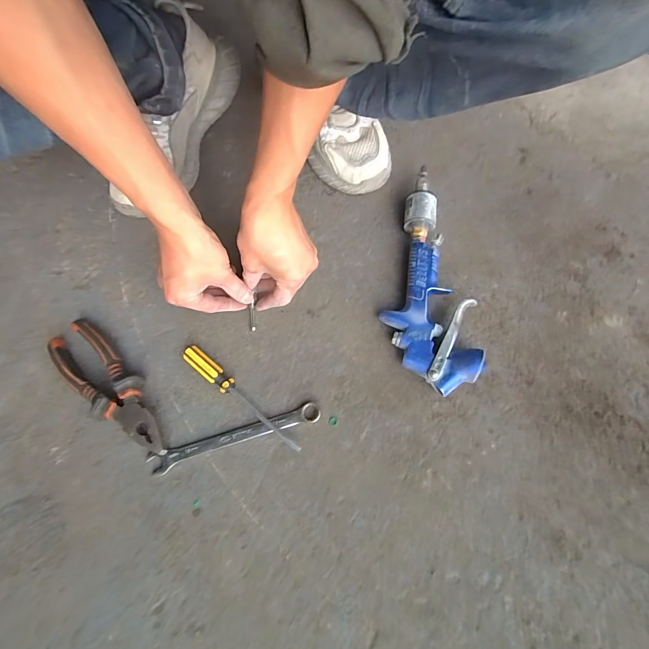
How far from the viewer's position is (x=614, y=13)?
6.82 inches

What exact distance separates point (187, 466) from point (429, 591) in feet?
0.851

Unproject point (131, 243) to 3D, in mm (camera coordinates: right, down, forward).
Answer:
(-254, -106, 466)

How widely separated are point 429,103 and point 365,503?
0.375 metres

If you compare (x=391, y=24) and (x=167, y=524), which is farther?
(x=167, y=524)

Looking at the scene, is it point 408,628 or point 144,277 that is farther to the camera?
point 144,277

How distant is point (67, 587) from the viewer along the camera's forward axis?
1.099ft

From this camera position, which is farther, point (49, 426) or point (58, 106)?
point (49, 426)

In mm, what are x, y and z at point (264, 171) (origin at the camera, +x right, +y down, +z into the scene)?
(-52, -131, 305)

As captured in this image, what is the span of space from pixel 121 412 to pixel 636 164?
70.1 cm

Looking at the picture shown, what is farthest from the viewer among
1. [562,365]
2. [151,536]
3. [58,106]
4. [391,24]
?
[562,365]

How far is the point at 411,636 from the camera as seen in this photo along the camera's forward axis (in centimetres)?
30.9

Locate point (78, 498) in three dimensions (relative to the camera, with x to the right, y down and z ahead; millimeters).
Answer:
(-251, 177, 361)

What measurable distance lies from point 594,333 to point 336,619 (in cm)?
39.3

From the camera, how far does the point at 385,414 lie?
1.242ft

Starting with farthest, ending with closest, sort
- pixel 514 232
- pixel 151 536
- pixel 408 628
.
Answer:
pixel 514 232, pixel 151 536, pixel 408 628

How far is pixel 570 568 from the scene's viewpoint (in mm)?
319

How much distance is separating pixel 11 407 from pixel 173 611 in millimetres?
283

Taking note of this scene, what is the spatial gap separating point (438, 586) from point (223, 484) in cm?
22.3

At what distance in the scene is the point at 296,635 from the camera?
0.312 meters

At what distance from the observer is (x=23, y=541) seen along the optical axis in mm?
350

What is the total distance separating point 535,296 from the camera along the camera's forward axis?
41.7 centimetres

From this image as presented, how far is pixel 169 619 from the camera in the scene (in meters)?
0.321
